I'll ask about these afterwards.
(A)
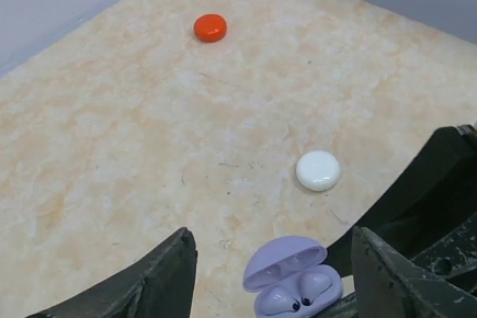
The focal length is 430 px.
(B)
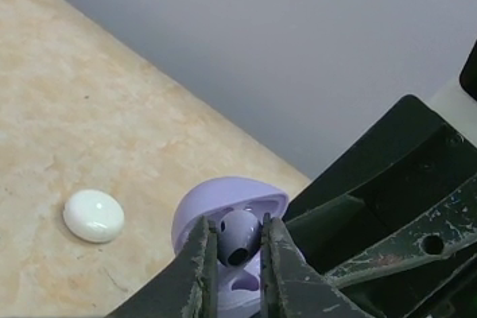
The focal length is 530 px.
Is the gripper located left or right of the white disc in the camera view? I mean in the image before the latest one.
Left.
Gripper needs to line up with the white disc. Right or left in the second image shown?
Left.
